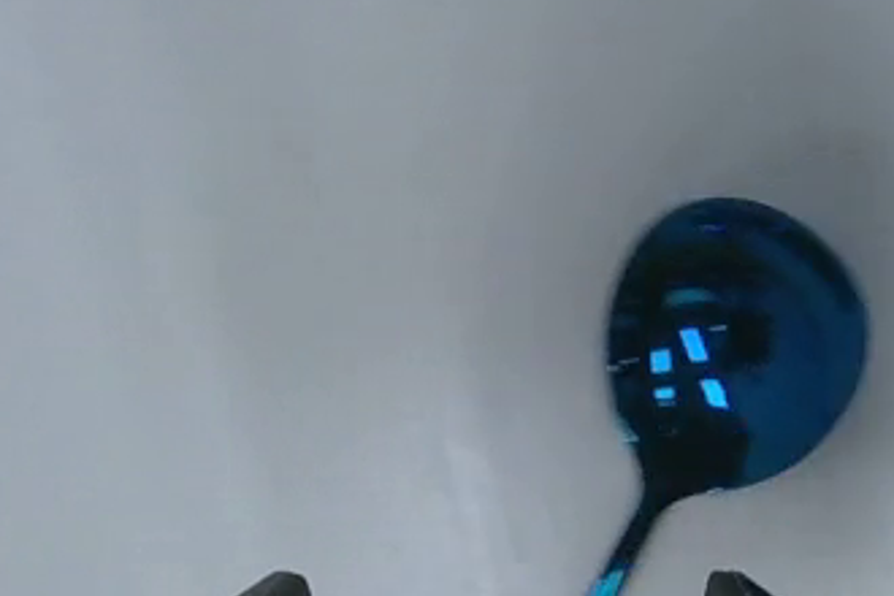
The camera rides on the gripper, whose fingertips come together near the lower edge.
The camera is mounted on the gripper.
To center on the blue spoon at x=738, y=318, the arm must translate right.
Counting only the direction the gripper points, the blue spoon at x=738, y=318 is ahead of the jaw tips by 3.4 cm.
